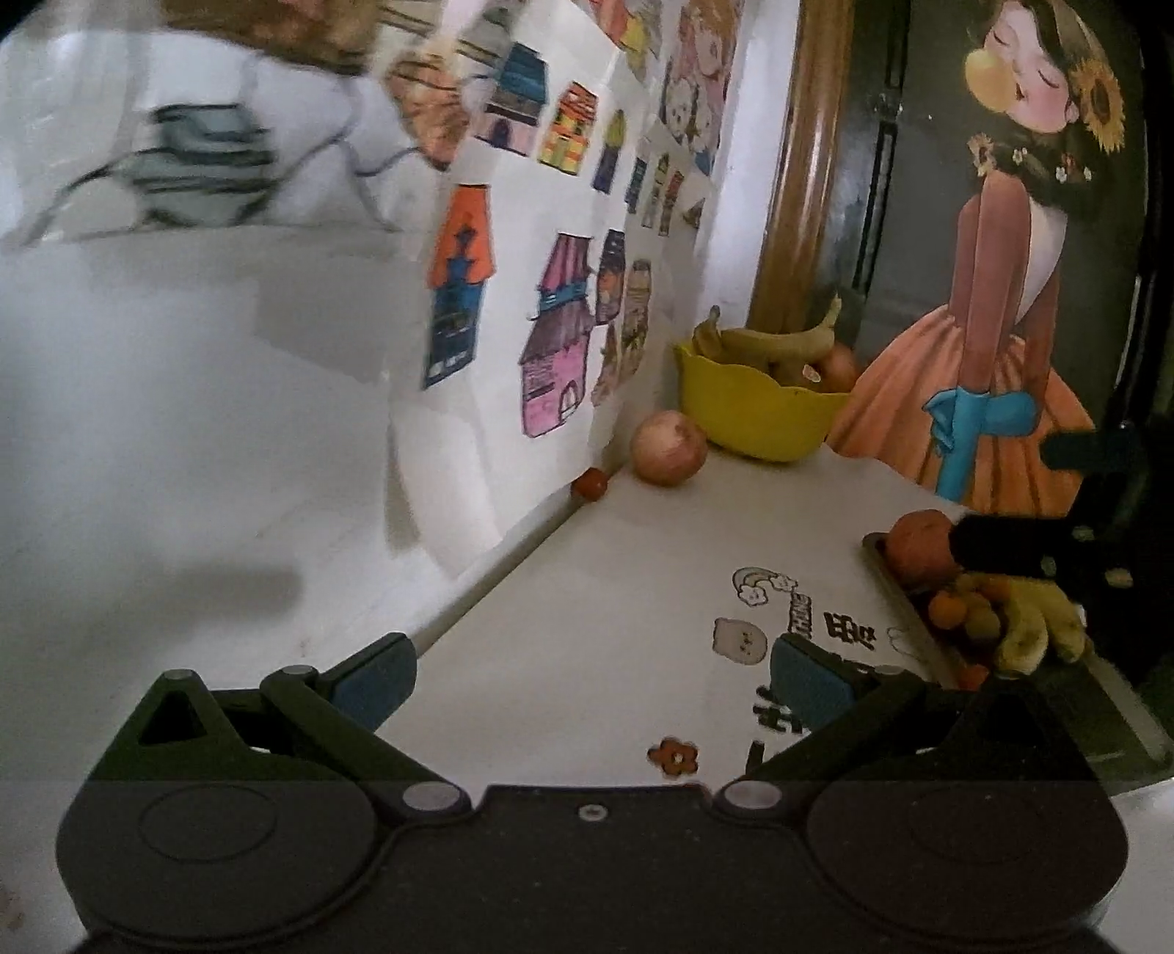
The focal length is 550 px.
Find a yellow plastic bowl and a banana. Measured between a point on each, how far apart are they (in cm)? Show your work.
Yellow plastic bowl: at (739, 405), depth ≈ 53.5 cm
Banana: at (808, 346), depth ≈ 53.5 cm
Offset in the image plane ≈ 10.6 cm
Depth offset = 53.5 − 53.5 = 0.0 cm
Distance = √(offset in the image plane² + depth offset²) = √(10.6² + 0.0²) = 10.6 cm
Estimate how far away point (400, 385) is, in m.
0.187
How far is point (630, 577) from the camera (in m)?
0.337
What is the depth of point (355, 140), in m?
0.121
